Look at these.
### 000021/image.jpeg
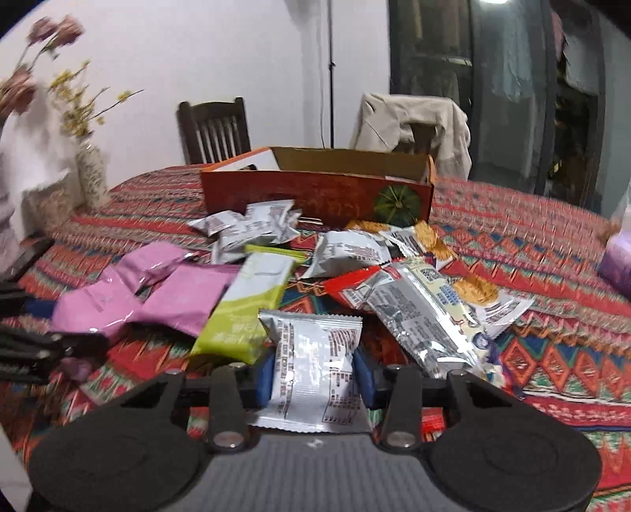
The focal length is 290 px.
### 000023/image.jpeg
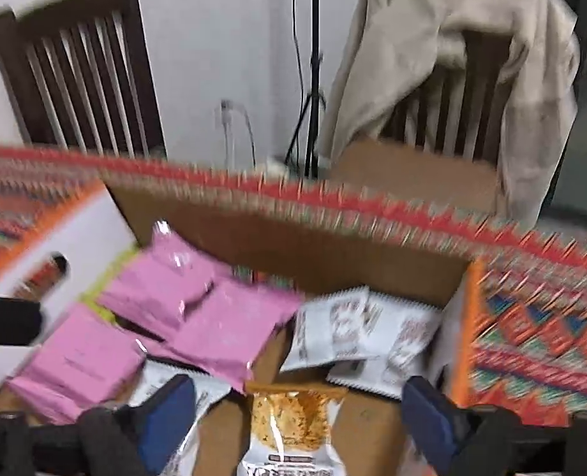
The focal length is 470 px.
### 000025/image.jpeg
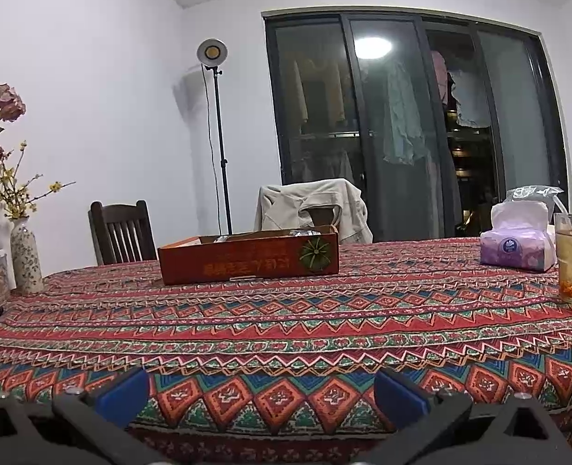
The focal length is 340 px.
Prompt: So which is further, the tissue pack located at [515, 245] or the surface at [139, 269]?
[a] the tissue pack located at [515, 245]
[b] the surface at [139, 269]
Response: [b] the surface at [139, 269]

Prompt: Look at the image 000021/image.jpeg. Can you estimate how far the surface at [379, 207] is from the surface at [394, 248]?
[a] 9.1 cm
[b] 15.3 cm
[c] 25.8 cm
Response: [a] 9.1 cm

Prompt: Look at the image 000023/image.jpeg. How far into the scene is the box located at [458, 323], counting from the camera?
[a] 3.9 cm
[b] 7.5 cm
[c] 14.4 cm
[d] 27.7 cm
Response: [d] 27.7 cm

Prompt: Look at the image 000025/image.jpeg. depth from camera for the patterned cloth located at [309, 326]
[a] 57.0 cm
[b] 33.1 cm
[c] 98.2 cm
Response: [b] 33.1 cm

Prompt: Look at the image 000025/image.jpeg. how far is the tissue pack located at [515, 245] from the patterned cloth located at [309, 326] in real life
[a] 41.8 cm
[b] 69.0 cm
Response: [a] 41.8 cm

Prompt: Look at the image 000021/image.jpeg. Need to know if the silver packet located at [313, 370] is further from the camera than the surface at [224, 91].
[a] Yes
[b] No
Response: [b] No

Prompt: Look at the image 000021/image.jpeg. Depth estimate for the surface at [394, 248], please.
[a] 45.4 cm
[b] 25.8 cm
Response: [b] 25.8 cm

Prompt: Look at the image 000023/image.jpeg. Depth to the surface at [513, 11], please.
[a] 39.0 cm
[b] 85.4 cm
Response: [b] 85.4 cm

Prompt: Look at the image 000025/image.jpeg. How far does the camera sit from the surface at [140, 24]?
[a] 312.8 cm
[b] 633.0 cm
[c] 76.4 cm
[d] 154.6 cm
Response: [d] 154.6 cm

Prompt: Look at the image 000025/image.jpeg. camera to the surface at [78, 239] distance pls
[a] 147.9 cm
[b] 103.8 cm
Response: [b] 103.8 cm

